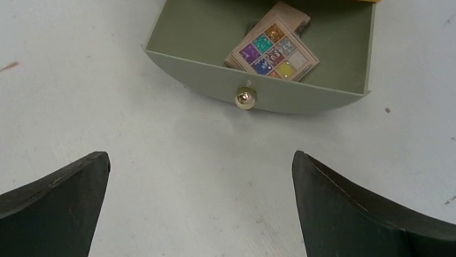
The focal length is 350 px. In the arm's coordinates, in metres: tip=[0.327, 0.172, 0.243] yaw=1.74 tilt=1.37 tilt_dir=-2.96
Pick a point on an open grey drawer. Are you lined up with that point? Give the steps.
Open grey drawer: at (197, 73)
Spot straight below the gripper: (215, 242)
Offset right in the image: about -0.018 m
Offset up in the image: about 0.153 m
Image right, in the arm's axes = (cos(yaw), sin(yaw)) = (cos(1.74), sin(1.74)) = (-0.168, 0.986)
Image up, in the arm's axes = (-sin(yaw), cos(yaw)) = (-0.986, -0.168)
Move = offset right * image right + offset up * image up = -0.018 * (-0.168, 0.986) + 0.153 * (-0.986, -0.168) = (-0.148, -0.043) m
Target = tip + move = (0.327, 0.172) + (-0.148, -0.043) = (0.179, 0.129) m
Distance to move = sqrt((-0.148)^2 + (-0.043)^2) = 0.154 m
Lined up (within 0.02 m)? 0.154 >= 0.02, so no
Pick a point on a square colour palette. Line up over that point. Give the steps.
Square colour palette: at (272, 51)
Spot straight below the gripper: (215, 242)
Offset right in the image: about 0.062 m
Offset up in the image: about 0.190 m
Image right, in the arm's axes = (cos(yaw), sin(yaw)) = (cos(1.74), sin(1.74)) = (-0.168, 0.986)
Image up, in the arm's axes = (-sin(yaw), cos(yaw)) = (-0.986, -0.168)
Move = offset right * image right + offset up * image up = 0.062 * (-0.168, 0.986) + 0.190 * (-0.986, -0.168) = (-0.198, 0.029) m
Target = tip + move = (0.327, 0.172) + (-0.198, 0.029) = (0.129, 0.201) m
Distance to move = sqrt((-0.198)^2 + 0.029^2) = 0.200 m
Lined up already (within 0.02 m)? 0.200 >= 0.02, so no
